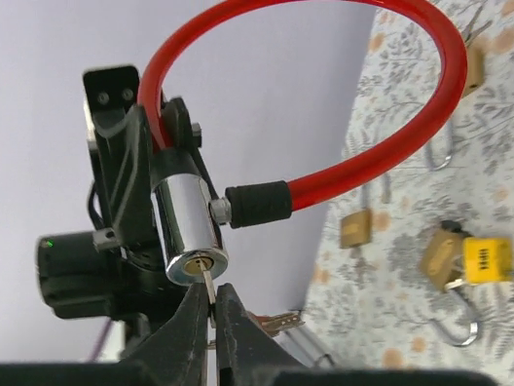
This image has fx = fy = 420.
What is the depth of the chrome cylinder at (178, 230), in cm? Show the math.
True size ≈ 2.1 cm
Edges: (159, 235), (214, 221)
Size in pixels = √((214 - 159)² + (235 - 221)²) = 57 px
Depth = focal length × true size / size in pixels = 420 × 2.1 / 57 = 15.5 cm
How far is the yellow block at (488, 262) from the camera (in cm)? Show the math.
True size ≈ 4.3 cm
Edges: (488, 239), (488, 282)
Size in pixels = 282 - 239 = 43 px
Depth = focal length × true size / size in pixels = 420 × 4.3 / 43 = 42.0 cm
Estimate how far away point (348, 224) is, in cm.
69.4
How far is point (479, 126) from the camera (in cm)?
48.3
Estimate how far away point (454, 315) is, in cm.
48.3
